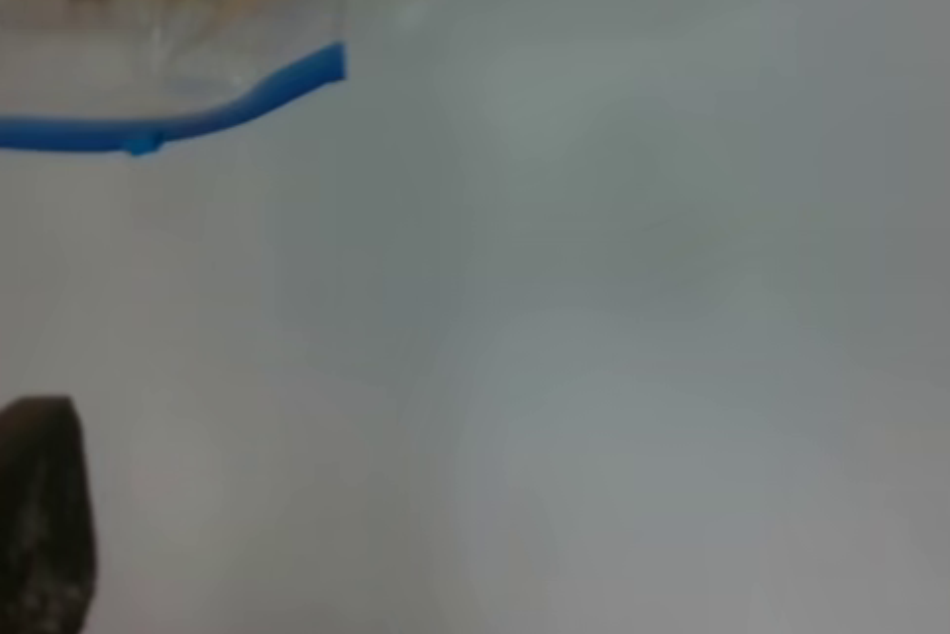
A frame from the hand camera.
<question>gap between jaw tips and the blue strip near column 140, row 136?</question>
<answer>It measures 34.7 centimeters.</answer>
